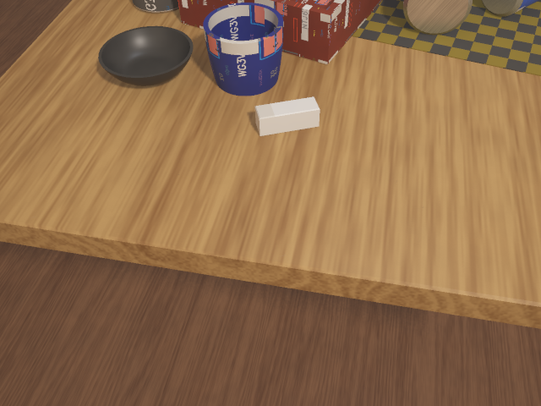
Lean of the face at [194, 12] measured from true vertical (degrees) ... 0 degrees
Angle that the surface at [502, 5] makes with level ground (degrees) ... 90 degrees
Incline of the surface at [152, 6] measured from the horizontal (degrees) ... 90 degrees
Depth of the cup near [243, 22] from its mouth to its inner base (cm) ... 5 cm
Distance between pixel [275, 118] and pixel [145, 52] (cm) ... 18 cm
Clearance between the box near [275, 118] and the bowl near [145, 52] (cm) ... 9 cm
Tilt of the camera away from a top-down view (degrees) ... 42 degrees
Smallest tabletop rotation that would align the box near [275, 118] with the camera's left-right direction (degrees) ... 13 degrees
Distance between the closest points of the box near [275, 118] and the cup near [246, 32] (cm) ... 4 cm
